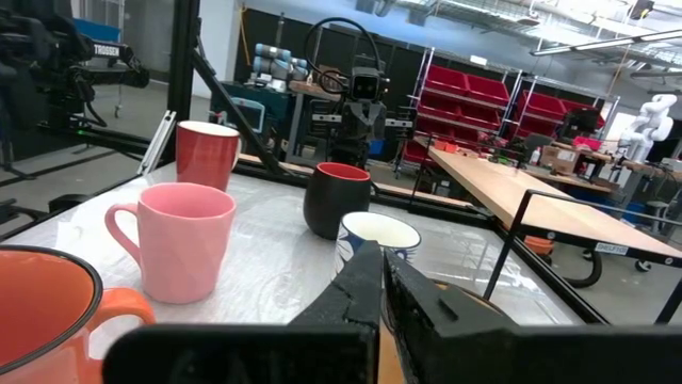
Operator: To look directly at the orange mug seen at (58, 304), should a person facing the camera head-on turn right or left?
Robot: Right.
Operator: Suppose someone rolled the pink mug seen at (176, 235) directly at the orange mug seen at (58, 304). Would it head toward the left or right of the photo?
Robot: Left.
